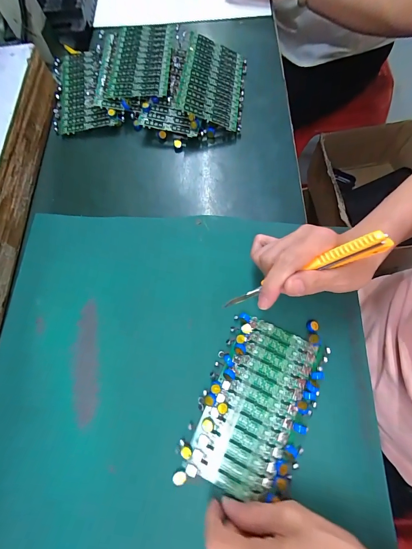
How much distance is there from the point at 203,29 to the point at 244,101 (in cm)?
20.0

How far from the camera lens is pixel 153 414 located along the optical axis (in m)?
0.279

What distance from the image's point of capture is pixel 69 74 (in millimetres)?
433

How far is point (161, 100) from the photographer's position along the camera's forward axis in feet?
1.273

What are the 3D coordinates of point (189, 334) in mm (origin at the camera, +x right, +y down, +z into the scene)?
(-19, 70, 313)

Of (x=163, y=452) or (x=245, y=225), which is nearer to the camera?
(x=163, y=452)

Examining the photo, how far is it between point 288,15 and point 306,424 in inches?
30.03

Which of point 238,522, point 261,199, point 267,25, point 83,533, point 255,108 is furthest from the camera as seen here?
point 267,25

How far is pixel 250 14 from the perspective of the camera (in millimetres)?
503

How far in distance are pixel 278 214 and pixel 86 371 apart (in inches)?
11.59

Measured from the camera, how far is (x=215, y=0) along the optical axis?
20.08 inches

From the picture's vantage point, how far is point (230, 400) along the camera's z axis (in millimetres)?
275

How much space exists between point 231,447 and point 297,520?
0.074m

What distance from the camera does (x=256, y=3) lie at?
48.7 centimetres

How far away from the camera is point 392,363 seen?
319 millimetres

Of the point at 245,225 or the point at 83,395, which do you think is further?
the point at 245,225

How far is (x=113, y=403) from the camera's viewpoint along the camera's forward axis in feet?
0.923

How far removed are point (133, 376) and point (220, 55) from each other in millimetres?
472

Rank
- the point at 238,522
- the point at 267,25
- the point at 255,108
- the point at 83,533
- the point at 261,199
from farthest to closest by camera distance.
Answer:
the point at 267,25, the point at 255,108, the point at 261,199, the point at 83,533, the point at 238,522

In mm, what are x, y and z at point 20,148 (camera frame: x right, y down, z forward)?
(-238, -161, 347)

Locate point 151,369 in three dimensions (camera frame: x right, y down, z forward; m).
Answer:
(-0.060, 0.105, 0.299)

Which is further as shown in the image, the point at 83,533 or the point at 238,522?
the point at 83,533

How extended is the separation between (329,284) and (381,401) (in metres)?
0.210
